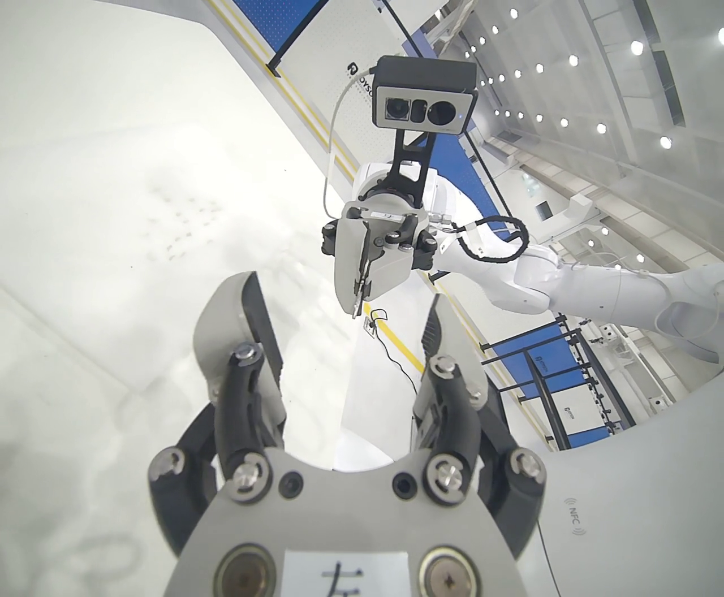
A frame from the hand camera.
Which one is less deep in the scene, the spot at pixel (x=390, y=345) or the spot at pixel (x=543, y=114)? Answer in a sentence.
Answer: The spot at pixel (x=390, y=345) is the nearer one.
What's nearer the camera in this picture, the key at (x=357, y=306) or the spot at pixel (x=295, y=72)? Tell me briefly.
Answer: The key at (x=357, y=306), I think.
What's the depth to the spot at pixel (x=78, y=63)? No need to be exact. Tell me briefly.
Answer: Approximately 9 in.
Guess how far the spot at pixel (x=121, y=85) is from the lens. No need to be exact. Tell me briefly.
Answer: Approximately 11 in.
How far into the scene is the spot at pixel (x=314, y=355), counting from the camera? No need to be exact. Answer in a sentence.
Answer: The depth is 14 in.
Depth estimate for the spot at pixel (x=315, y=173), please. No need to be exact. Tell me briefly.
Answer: About 24 in.
